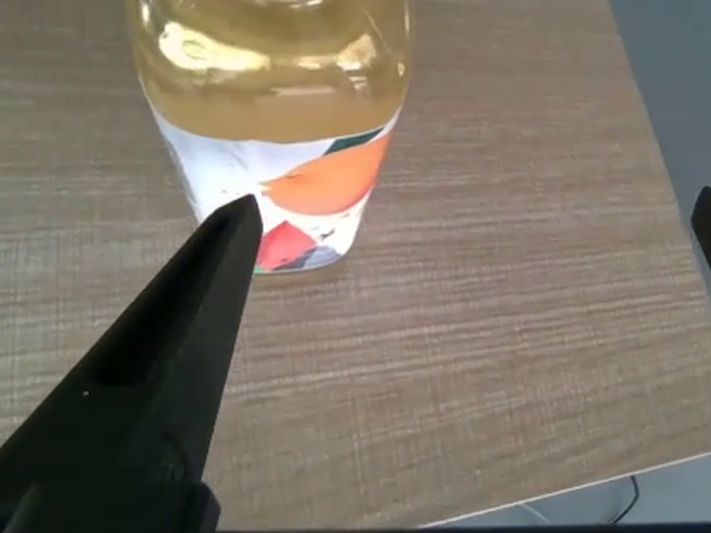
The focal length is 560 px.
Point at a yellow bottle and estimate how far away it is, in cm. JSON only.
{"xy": [270, 29], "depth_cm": 11.2}
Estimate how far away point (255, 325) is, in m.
0.229
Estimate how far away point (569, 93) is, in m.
0.325
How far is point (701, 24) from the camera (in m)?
1.562
